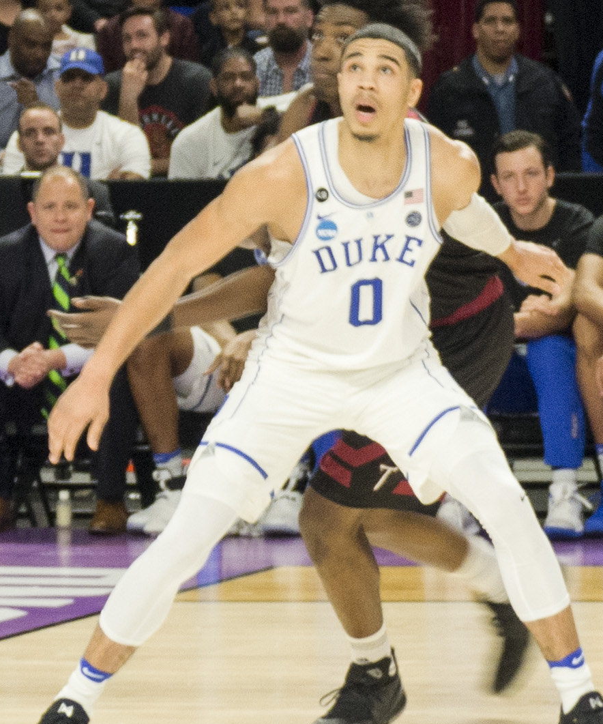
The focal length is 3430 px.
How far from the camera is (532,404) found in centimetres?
1545

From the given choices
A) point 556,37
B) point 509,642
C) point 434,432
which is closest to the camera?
point 434,432

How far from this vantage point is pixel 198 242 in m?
7.16

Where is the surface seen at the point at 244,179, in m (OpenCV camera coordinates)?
(-0.12, -0.38, 7.16)

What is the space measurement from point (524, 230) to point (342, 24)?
691 cm

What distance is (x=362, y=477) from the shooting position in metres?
7.96

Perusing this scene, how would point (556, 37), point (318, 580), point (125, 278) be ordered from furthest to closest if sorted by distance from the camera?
point (556, 37)
point (125, 278)
point (318, 580)

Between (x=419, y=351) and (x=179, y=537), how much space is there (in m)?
0.78

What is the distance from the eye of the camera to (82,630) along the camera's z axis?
1038 centimetres

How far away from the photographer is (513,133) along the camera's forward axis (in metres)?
14.9

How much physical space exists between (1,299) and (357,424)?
815 cm

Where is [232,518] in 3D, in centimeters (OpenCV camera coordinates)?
(-14, 32, 712)

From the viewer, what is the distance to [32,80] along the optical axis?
19252mm

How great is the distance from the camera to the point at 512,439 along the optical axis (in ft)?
50.7

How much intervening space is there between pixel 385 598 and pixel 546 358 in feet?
10.4

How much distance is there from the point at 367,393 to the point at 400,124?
22.8 inches

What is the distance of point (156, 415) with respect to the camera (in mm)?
14891

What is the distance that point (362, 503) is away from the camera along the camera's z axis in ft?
26.2

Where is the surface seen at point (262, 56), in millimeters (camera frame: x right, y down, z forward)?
(-218, -1699, 19158)

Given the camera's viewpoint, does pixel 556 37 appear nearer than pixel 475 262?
No

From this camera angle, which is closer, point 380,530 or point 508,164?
point 380,530

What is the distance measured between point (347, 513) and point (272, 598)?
12.1 feet

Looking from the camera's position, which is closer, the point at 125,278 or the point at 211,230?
the point at 211,230
